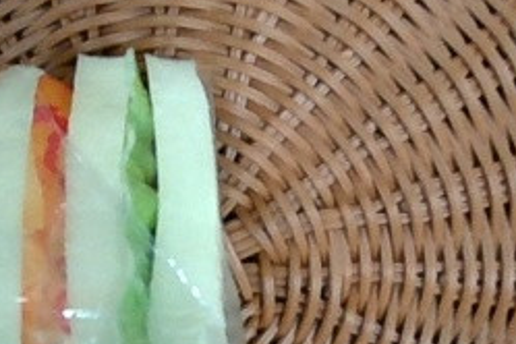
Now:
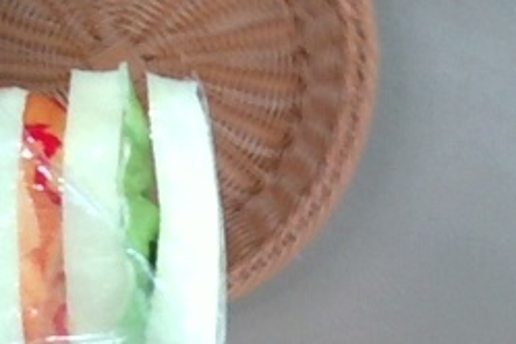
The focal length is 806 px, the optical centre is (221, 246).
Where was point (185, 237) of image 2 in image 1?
moved
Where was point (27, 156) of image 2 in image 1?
moved
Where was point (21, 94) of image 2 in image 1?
moved
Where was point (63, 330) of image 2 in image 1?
moved
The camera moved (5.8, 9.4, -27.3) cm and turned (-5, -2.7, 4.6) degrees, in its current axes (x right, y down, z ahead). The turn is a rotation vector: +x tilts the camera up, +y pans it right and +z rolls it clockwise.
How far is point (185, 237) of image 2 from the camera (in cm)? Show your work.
Match in image 1: it moved, so can't triangulate
Depth by eye ~ 12.8 cm
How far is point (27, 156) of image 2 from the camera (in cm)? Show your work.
Match in image 1: it moved, so can't triangulate
Depth by eye ~ 12.9 cm
